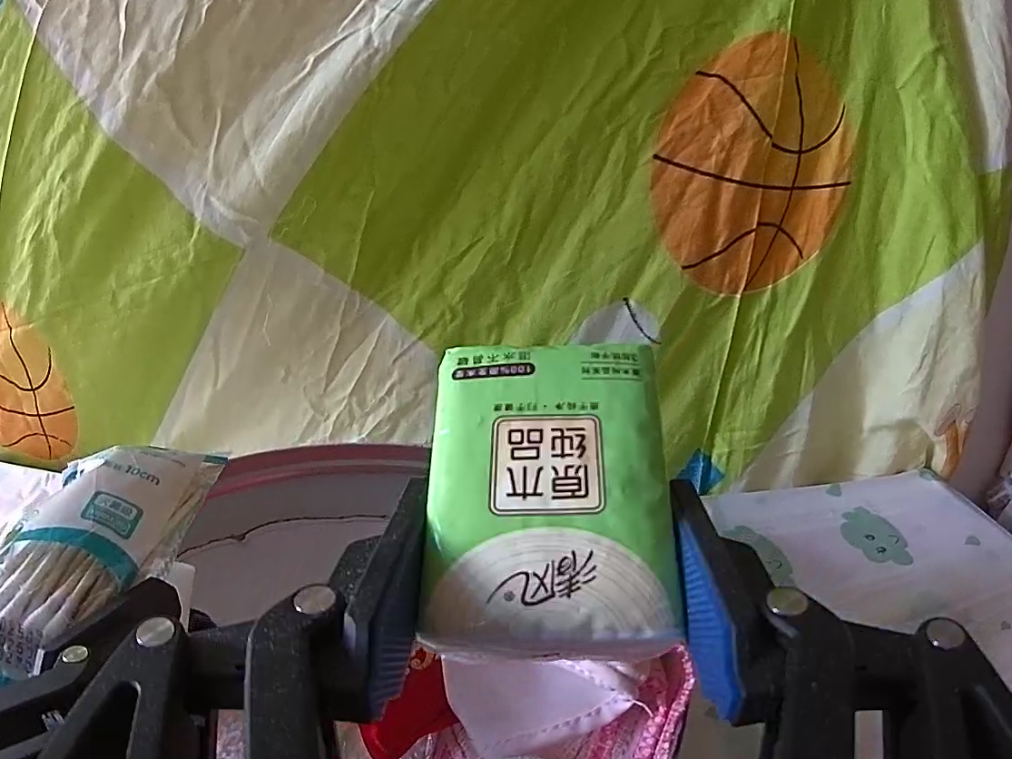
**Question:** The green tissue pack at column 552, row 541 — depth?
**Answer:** 10 cm

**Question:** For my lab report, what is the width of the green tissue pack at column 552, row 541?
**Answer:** 5 cm

